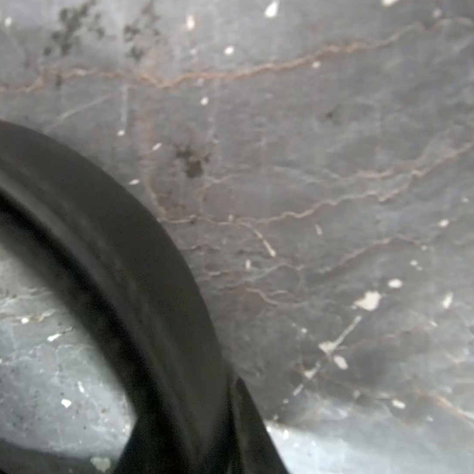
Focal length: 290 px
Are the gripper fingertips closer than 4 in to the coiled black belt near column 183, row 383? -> Yes
